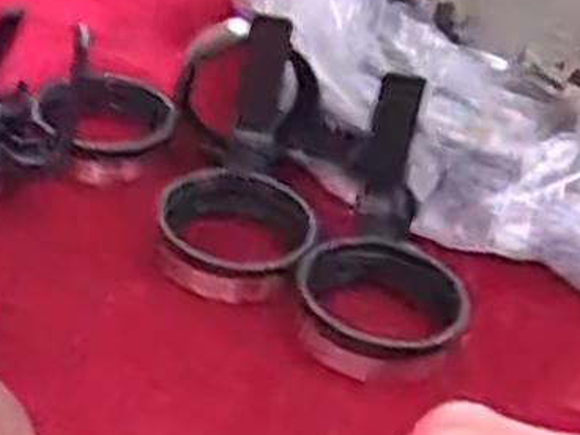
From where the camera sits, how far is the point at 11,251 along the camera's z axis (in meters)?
0.53

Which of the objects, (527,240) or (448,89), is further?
(448,89)

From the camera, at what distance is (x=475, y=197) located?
1.892ft

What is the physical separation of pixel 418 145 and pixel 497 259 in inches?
2.86

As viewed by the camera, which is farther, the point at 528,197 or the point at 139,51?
the point at 139,51

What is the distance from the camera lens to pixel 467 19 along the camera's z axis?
68.3 centimetres

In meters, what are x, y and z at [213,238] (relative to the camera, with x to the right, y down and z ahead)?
(-0.038, 0.011, 0.585)

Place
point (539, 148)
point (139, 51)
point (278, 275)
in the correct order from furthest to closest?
point (139, 51) > point (539, 148) > point (278, 275)

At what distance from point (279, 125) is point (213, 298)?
0.13 metres

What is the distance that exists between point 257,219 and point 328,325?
109 millimetres

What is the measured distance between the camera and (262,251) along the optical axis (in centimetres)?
58.3

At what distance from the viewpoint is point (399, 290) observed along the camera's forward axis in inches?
21.20

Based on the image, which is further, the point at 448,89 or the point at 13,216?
the point at 448,89

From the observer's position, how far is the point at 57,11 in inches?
31.62

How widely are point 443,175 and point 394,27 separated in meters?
0.10

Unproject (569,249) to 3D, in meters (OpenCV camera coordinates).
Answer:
(0.129, 0.015, 0.554)

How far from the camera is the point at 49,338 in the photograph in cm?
52.9

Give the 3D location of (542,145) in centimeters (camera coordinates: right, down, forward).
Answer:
(12.1, -3.5, 57.4)

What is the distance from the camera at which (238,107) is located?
61.4 cm

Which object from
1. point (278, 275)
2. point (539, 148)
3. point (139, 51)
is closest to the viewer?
point (278, 275)

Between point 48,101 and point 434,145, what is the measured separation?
195 millimetres

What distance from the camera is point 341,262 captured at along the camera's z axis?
534mm

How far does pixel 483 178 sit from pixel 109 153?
18.5 cm
